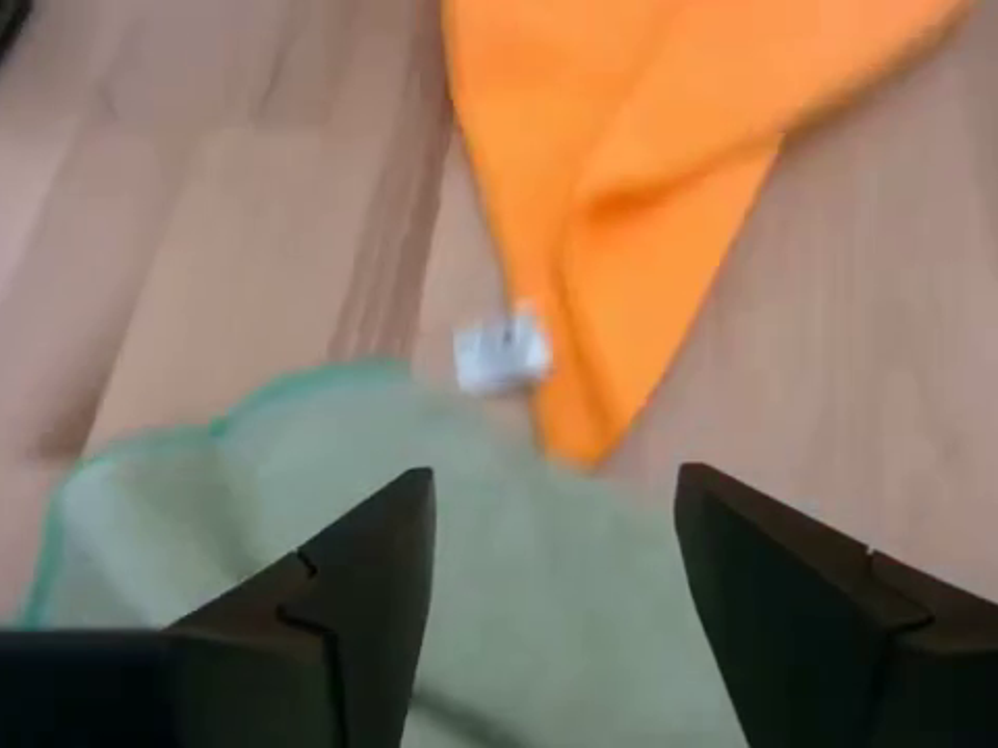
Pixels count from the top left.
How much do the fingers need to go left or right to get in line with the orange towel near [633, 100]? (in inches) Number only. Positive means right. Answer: +1.6
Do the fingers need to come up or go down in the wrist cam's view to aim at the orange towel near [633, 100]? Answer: up
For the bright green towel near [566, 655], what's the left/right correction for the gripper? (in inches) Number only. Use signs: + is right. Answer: +0.4
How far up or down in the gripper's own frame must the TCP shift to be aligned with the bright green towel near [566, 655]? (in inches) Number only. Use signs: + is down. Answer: +2.9
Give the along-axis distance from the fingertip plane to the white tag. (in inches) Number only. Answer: 4.1
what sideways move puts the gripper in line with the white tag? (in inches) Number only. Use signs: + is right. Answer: -0.3
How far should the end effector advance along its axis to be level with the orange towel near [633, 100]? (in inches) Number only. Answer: 6.7
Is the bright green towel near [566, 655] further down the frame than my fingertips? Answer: yes
